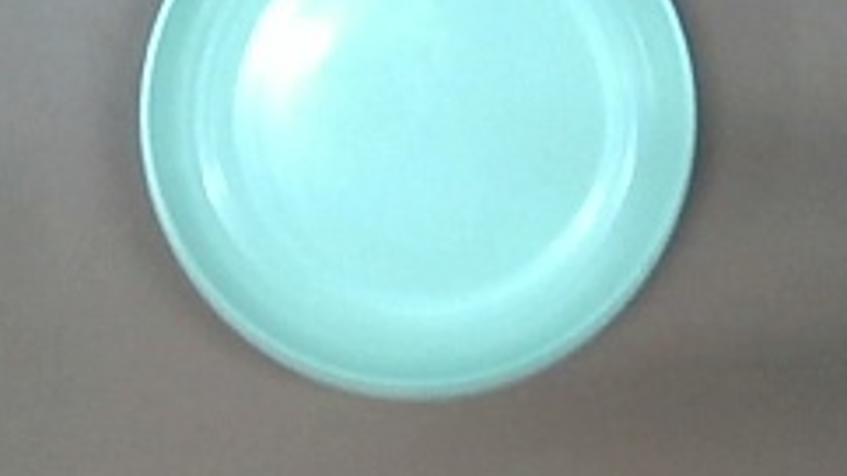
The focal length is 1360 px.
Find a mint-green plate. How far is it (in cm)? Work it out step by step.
Location: (418, 85)
Endpoints: (141, 117), (694, 117)
Span in the image = 694 - 141 = 553 px
Real span ~ 19.9 cm
Distance = focal length * real span / span in the image = 1360 * 19.9 / 553 = 48.9 cm
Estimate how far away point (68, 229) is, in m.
0.521
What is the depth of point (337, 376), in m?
0.506
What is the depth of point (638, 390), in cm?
53.2
